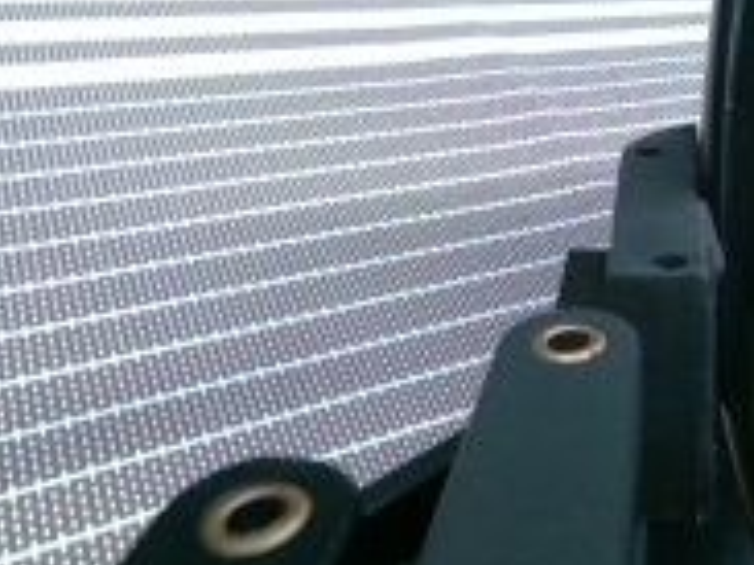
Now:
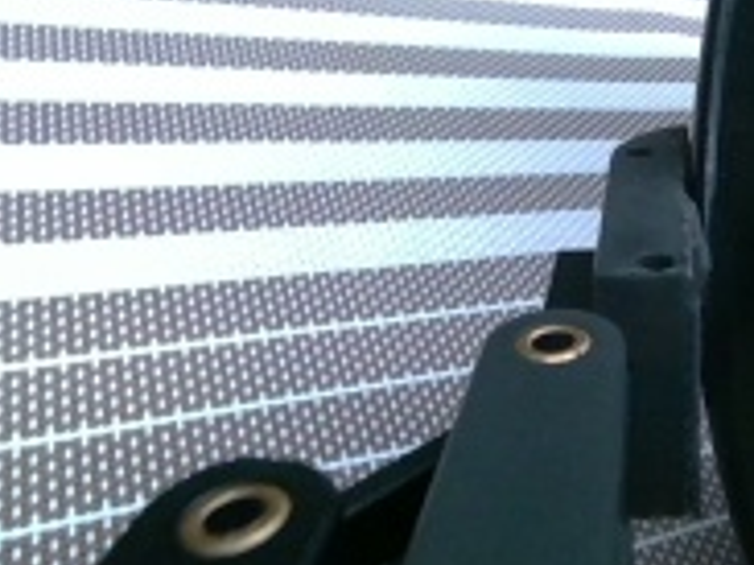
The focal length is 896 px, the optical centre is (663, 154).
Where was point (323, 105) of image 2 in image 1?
[130, 0]
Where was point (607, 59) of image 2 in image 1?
out of view
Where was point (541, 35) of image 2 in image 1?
out of view
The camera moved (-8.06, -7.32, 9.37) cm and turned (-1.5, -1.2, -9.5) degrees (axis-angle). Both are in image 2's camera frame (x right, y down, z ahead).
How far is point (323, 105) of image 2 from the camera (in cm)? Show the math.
Match in image 1: (130, 0)
Lens distortion: small
With the camera's turn undone = (130, 0) rotated by (1.5, 1.2, 9.5) degrees = (186, -106)
Parallax in y = -106 - 105 = -211 px
Pixels from centre = -106 - 154 = -260 px
Depth = (focal length * move down - pixels from centre * move ahead) / parallax = (896 * (-7.32) - (-260) * 9.37) / (-211) = (-6558.72 - (-2436.2)) / (-211) = -4122.52 / (-211) = 19.5 cm
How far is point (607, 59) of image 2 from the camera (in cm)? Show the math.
Match in image 1: out of view, so can't triangulate
Depth by eye: about 25.1 cm
